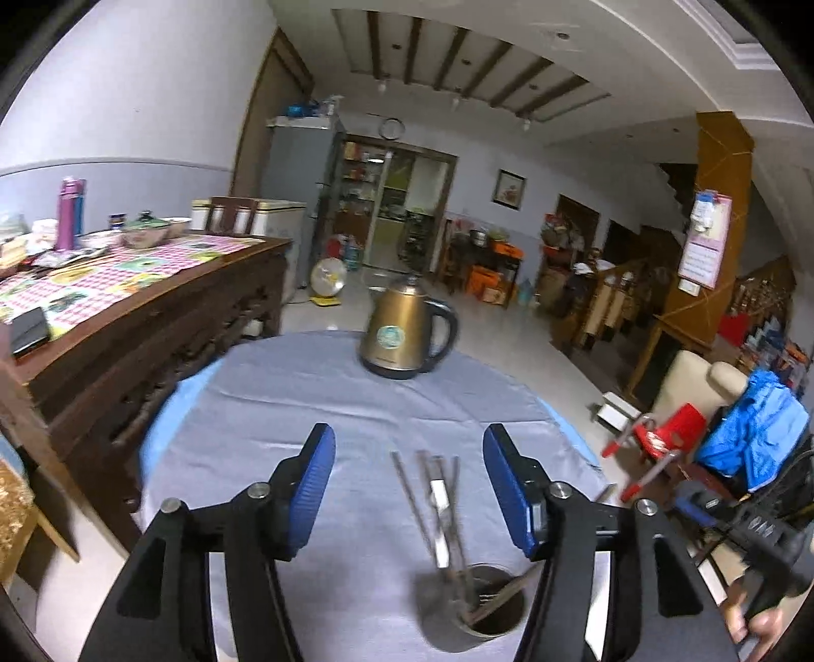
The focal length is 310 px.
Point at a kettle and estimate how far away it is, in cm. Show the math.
Position in the image: (394, 348)
Opposite edges: (401, 378), (418, 282)
Apparent span = √((418 − 401)² + (378 − 282)²) = 97 px
Real span ≈ 22.3 cm
Depth = focal length × real span / apparent span = 310 × 22.3 / 97 = 71.3 cm
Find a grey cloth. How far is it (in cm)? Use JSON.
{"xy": [349, 587], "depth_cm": 27.8}
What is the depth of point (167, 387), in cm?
45.4
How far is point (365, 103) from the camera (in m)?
3.606
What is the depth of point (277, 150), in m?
2.434
